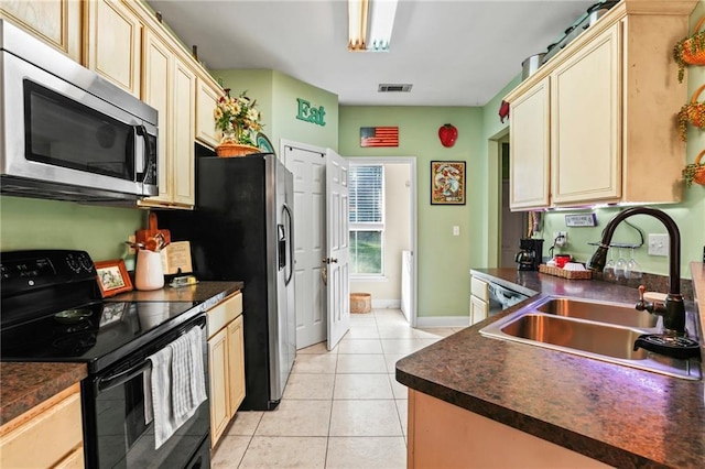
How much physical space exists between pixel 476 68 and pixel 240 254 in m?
2.75

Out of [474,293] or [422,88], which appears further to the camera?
[422,88]

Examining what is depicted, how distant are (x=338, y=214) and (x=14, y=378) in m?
2.87

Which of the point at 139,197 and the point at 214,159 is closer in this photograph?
the point at 139,197

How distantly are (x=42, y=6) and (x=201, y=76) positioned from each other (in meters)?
1.19

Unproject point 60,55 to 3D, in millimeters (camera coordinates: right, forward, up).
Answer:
(-968, 1094, 593)

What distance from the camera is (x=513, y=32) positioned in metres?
2.54

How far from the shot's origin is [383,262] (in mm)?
5254

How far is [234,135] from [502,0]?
6.93 ft

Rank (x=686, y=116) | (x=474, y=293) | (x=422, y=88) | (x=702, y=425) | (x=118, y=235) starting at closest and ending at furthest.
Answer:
(x=702, y=425) < (x=686, y=116) < (x=118, y=235) < (x=474, y=293) < (x=422, y=88)

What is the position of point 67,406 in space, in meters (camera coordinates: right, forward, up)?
(-0.76, 0.88, -0.46)

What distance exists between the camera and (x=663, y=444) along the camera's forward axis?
0.53 meters

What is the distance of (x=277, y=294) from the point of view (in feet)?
7.51

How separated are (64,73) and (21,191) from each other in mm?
477

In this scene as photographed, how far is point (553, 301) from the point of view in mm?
1622

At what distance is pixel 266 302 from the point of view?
2.24 metres

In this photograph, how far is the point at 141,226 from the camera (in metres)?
2.20

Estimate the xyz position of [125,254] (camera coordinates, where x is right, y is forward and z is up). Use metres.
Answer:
(-1.39, 2.02, -0.12)

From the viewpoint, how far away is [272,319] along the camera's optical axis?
226 centimetres

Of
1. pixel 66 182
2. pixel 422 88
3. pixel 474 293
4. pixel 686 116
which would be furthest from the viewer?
pixel 422 88

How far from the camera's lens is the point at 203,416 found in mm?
1570

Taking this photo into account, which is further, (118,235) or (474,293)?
(474,293)

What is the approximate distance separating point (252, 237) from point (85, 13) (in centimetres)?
134
